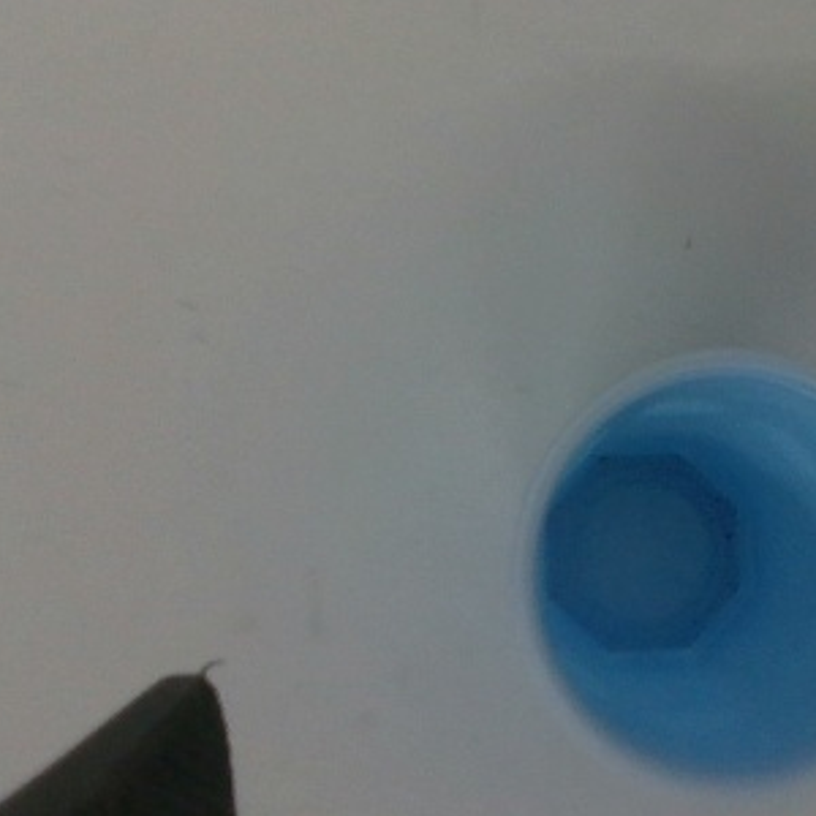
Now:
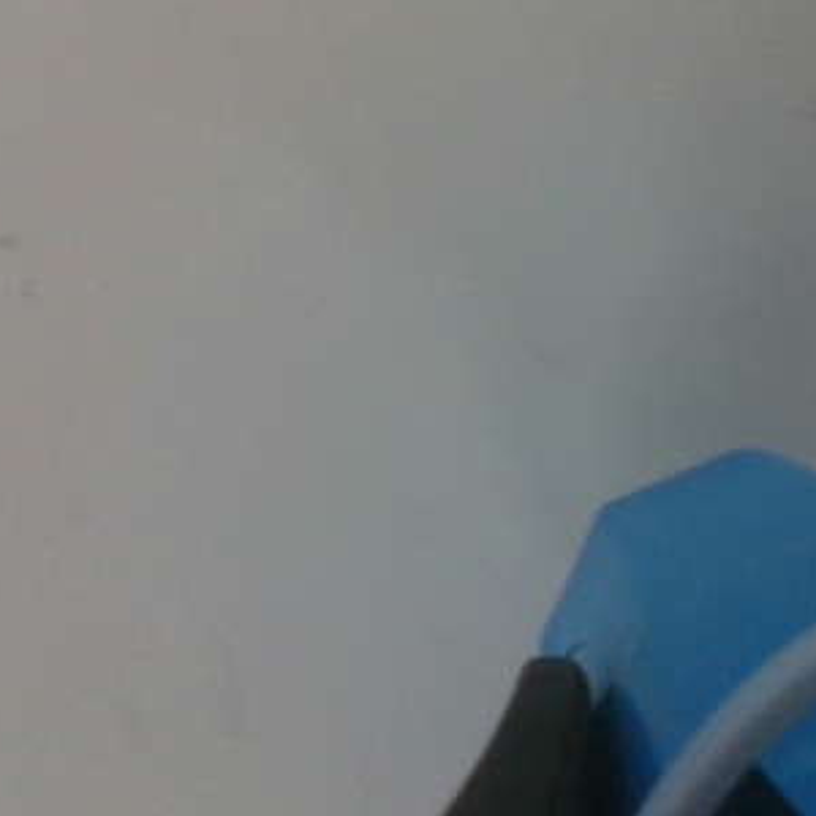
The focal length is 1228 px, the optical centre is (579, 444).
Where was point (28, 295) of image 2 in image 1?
[216, 340]
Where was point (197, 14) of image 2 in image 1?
[343, 162]
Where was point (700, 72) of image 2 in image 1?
[676, 213]
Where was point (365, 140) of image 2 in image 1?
[449, 248]
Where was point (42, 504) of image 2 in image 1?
[213, 484]
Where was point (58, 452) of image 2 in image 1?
[227, 448]
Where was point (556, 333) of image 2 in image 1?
[572, 383]
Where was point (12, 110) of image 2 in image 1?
[217, 218]
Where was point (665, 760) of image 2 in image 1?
on the gripper
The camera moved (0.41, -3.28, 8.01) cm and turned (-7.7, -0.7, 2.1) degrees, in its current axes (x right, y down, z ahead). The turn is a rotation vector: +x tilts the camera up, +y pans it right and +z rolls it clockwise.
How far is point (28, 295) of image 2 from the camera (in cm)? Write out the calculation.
Same point in image 1: (216, 340)
Lens distortion: small
Without the rotation = (216, 340) rotated by (7.7, 0.7, -2.1) degrees = (219, 185)
Shift in x = 219 - 28 = 191 px
Pixels from centre = 219 - 579 = -360 px
Depth = (focal length * move right - pixels from centre * move ahead) / shift = (1228 * 0.41 - (-360) * 8.01) / 191 = (503.48 - (-2883.6)) / 191 = 3387.08 / 191 = 17.7 cm
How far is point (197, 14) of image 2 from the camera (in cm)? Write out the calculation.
Same point in image 1: (343, 162)
Lens distortion: small
Without the rotation = (343, 162) rotated by (7.7, 0.7, -2.1) degrees = (336, -8)
Shift in x = 336 - 197 = 139 px
Pixels from centre = 336 - 579 = -243 px
Depth = (focal length * move right - pixels from centre * move ahead) / shift = (1228 * 0.41 - (-243) * 8.01) / 139 = (503.48 - (-1946.43)) / 139 = 2449.91 / 139 = 17.6 cm
